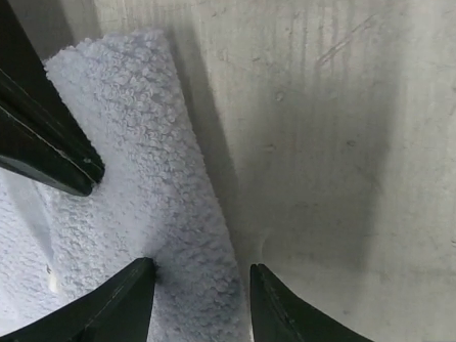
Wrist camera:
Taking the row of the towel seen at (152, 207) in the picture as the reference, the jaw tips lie below it.
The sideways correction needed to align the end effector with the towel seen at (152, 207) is 1.7 cm left.
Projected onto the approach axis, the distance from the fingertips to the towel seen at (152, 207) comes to 1.4 cm.
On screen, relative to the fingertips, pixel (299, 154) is higher.
